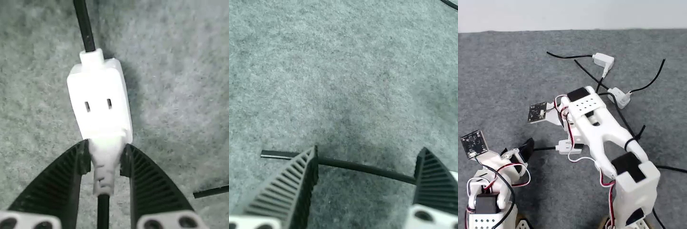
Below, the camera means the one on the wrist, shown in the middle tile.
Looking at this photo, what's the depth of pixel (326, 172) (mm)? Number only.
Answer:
161
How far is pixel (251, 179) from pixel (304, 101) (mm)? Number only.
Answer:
69
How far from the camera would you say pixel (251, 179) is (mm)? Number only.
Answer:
141
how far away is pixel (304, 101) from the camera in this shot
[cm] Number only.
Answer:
17
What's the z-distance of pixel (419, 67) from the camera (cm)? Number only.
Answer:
24
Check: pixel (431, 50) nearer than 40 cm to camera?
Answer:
Yes
